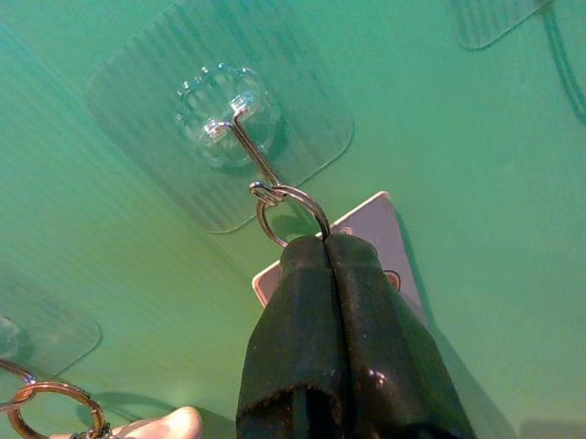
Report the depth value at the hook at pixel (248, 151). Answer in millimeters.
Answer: Approximately 97 mm.
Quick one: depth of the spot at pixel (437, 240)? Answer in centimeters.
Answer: Roughly 12.9 cm.
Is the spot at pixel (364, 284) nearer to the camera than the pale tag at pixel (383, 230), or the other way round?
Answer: I'd say the spot at pixel (364, 284).
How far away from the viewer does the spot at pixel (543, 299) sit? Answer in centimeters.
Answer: Roughly 15.9 cm.
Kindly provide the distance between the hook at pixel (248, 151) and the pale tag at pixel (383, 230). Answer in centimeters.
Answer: Just about 5.2 cm.
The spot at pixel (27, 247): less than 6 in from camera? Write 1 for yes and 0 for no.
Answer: 1
